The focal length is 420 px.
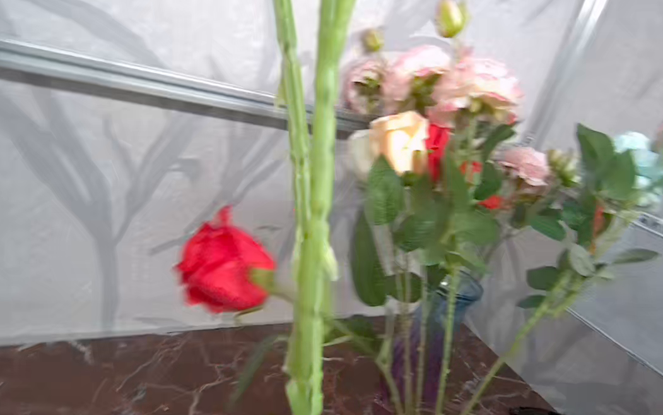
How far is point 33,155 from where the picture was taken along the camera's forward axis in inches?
21.93

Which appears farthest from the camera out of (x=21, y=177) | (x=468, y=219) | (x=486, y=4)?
(x=486, y=4)

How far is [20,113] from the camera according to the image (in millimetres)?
536

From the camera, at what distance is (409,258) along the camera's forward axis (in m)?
0.414

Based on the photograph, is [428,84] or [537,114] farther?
[537,114]

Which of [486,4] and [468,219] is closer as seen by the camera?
[468,219]

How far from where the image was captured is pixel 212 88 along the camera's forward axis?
0.607 m

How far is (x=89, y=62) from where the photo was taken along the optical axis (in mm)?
521

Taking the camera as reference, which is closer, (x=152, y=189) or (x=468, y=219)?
(x=468, y=219)

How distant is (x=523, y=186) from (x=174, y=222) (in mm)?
563

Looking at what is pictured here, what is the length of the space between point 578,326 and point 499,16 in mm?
575

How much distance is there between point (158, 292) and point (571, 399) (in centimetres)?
82.6

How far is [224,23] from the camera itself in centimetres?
61.4

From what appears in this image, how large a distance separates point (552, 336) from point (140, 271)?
824mm

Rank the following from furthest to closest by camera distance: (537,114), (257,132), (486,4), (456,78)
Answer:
(537,114), (486,4), (257,132), (456,78)

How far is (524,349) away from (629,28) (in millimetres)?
618

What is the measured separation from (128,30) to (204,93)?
0.378 ft

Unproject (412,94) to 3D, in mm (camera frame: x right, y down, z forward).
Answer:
(78, -102, 439)

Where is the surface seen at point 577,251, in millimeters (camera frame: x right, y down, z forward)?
(227, 40, 404)

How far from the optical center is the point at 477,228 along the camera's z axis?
366 millimetres

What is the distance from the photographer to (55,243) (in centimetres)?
60.9

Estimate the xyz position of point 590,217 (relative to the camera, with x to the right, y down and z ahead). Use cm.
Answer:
(24.7, 1.1, 42.0)

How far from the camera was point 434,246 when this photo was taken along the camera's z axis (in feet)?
1.271
